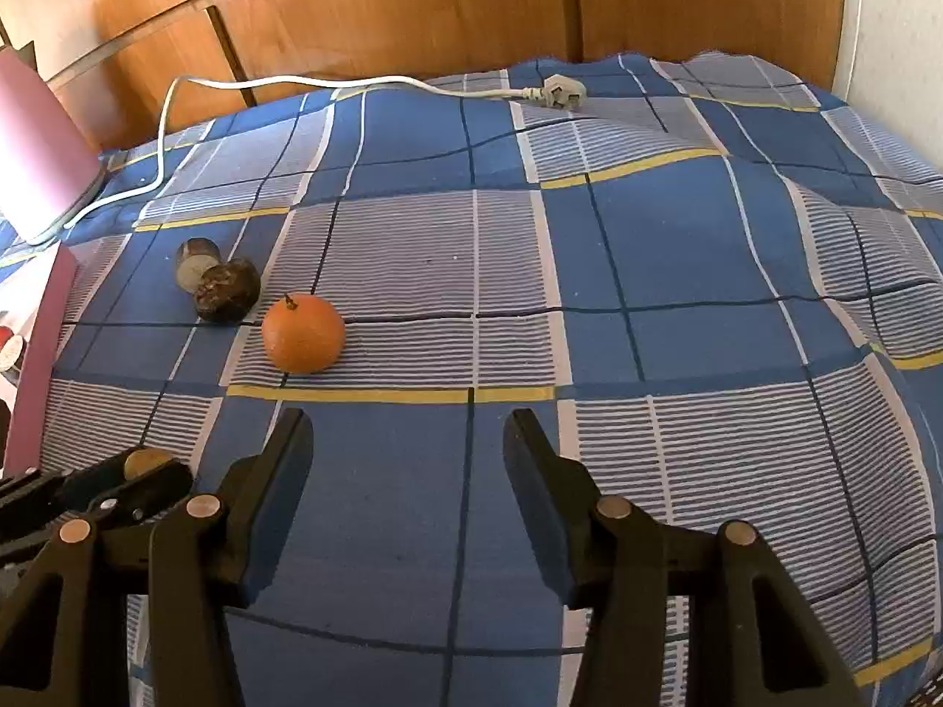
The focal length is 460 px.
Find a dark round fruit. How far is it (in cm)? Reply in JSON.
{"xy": [230, 289], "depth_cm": 24.9}
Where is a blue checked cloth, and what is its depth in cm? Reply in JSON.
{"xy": [738, 302], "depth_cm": 19.3}
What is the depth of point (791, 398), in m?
0.150
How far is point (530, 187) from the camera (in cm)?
28.8
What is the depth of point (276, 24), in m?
0.428
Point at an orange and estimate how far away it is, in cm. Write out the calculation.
Position in the image: (304, 333)
Opposite edges: (262, 333), (344, 333)
Apparent size = 344 - 262 = 82 px
True size ~ 4.0 cm
Depth = focal length * true size / apparent size = 460 * 4.0 / 82 = 22.4 cm
